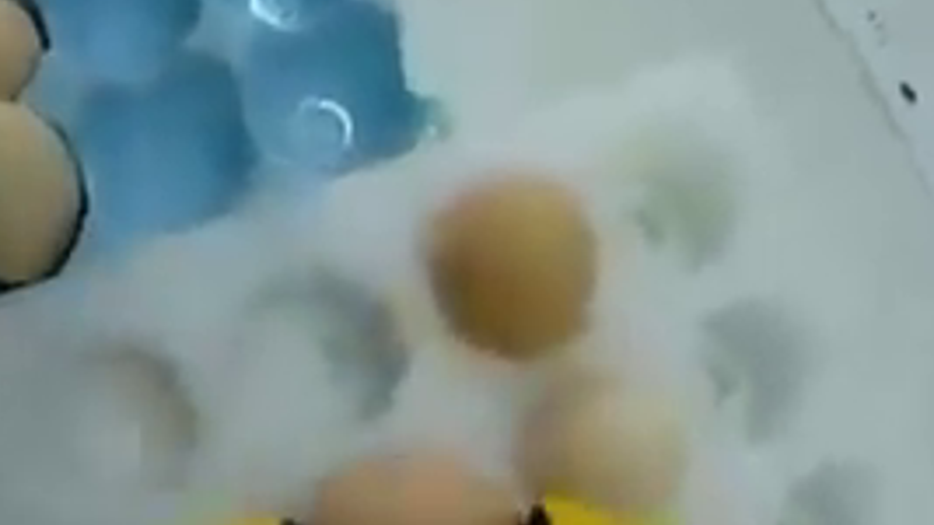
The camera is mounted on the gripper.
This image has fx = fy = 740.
The breadth of the brown egg at x=512, y=250 is about 3.9 cm.
